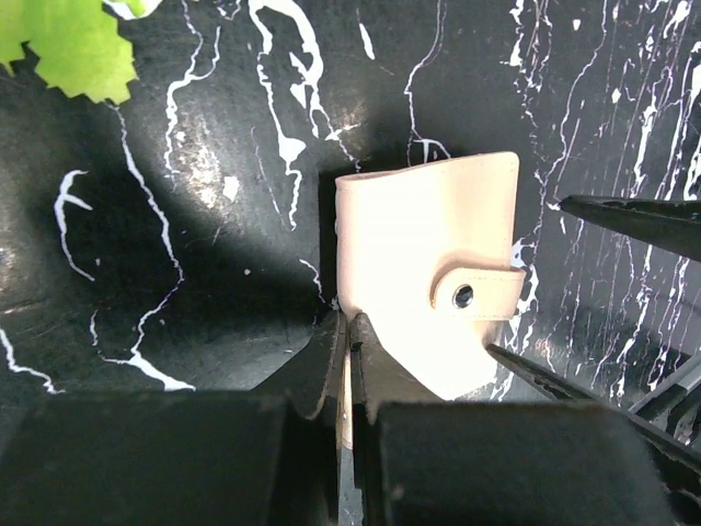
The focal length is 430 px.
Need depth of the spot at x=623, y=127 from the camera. 21.3 centimeters
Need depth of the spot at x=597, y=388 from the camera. 30.2 centimeters
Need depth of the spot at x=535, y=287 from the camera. 21.7 centimeters
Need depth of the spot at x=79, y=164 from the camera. 9.9 centimeters
